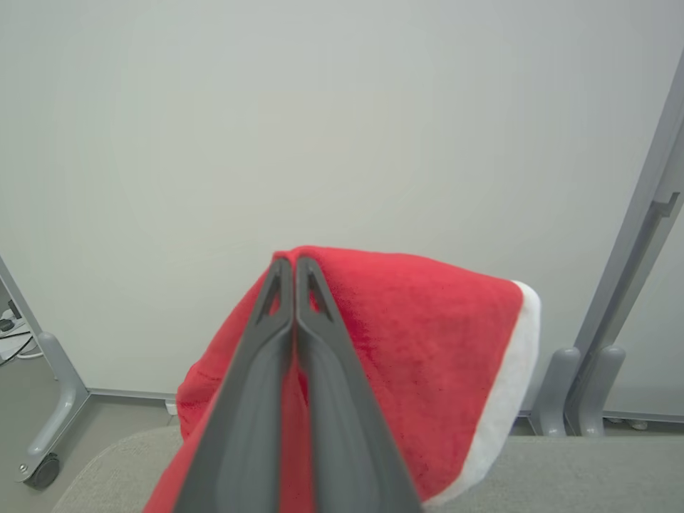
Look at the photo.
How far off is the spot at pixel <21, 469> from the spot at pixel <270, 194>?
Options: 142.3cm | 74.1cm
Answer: 74.1cm
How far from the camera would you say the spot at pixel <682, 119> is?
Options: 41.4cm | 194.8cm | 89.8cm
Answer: 41.4cm
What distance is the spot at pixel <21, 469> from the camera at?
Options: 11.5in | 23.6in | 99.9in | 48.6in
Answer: 23.6in
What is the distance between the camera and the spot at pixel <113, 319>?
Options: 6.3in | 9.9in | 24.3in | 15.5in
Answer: 24.3in
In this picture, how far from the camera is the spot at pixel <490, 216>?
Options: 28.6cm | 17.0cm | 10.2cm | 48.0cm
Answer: 48.0cm
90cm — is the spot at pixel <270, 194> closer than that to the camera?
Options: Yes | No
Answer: Yes
